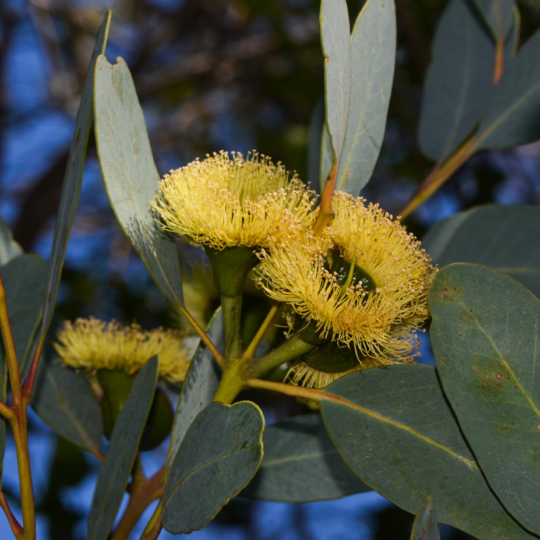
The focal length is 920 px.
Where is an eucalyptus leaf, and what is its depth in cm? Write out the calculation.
Location: (71, 179)
Endpoints: (42, 336), (108, 13)
Span in pixels = √((108 − 42)² + (336 − 13)²) = 330 px
Real span ≈ 8.2 cm
Depth = focal length × real span ÷ span in pixels = 920 × 8.2 ÷ 330 = 22.9 cm
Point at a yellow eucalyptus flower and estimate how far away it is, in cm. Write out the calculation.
Location: (355, 281)
Endpoints: (286, 237), (419, 325)
Span in pixels = √((419 − 286)² + (325 − 237)²) = 159 px
Real span ≈ 4.0 cm
Depth = focal length × real span ÷ span in pixels = 920 × 4.0 ÷ 159 = 23.1 cm
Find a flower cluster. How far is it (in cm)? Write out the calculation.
Location: (307, 260)
Endpoints: (184, 167), (417, 341)
Span in pixels = √((417 − 184)² + (341 − 167)²) = 291 px
Real span ≈ 7.4 cm
Depth = focal length × real span ÷ span in pixels = 920 × 7.4 ÷ 291 = 23.4 cm
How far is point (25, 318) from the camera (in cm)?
28.9
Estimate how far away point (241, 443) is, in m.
0.201
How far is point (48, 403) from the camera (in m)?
0.299
